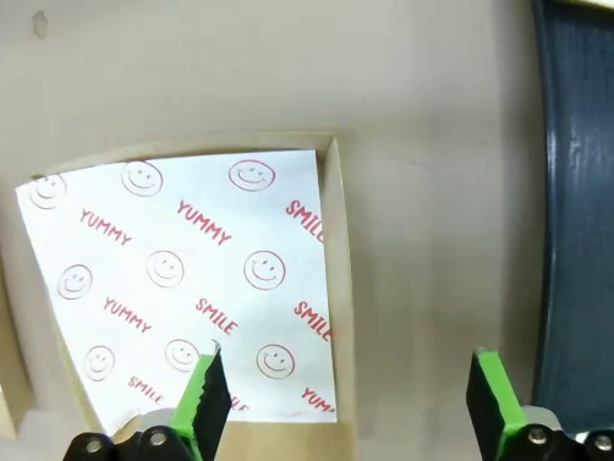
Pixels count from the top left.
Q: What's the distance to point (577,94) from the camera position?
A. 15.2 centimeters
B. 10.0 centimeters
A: A
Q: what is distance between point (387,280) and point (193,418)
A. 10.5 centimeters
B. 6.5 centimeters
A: A
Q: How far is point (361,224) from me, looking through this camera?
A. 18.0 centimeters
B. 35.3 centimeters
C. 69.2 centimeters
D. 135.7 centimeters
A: A
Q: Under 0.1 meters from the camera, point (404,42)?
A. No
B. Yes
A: A
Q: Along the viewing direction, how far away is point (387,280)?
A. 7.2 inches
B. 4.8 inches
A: A
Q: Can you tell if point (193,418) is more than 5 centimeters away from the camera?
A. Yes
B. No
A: A
